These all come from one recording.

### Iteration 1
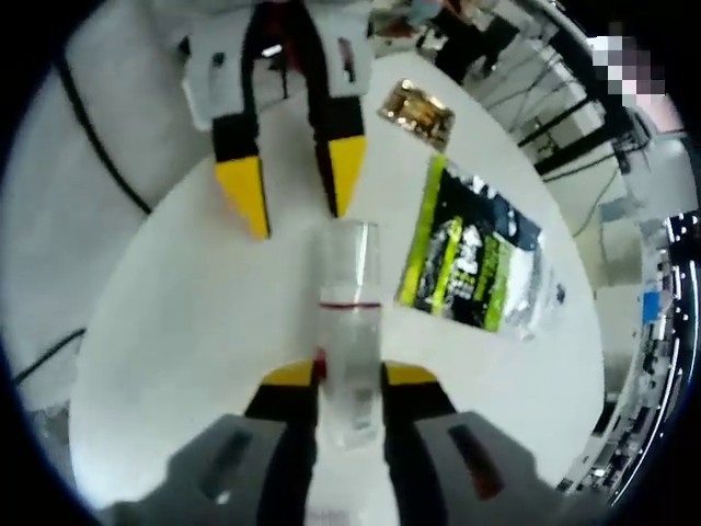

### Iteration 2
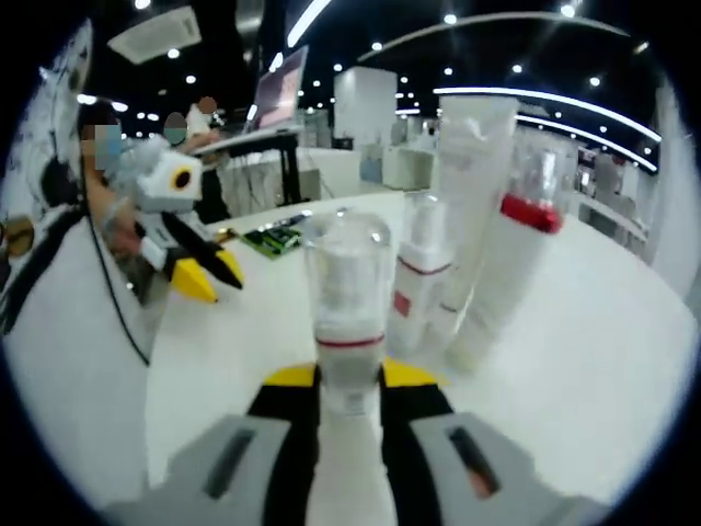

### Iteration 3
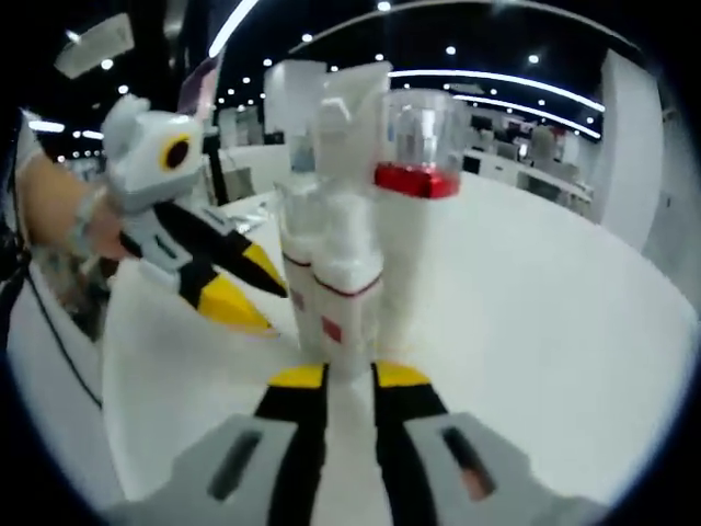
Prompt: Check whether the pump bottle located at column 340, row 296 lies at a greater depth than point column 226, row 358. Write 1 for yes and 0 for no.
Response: 0

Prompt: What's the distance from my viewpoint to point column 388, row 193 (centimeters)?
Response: 10.5cm

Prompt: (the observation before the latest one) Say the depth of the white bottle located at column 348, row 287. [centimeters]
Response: 7.3cm

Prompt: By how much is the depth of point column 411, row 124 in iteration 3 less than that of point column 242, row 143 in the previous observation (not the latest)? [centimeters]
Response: 35.9cm

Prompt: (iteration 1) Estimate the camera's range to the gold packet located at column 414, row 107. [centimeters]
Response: 16.2cm

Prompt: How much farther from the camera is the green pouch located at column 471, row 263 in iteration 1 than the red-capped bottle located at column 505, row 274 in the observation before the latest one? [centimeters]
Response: 4.2cm

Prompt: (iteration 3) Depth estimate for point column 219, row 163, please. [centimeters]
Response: 61.5cm

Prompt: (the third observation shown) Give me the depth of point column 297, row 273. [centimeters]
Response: 12.3cm

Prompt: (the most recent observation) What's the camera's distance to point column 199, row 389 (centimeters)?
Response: 12.5cm

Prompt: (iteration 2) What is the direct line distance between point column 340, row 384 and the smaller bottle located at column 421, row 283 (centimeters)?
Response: 7.0cm

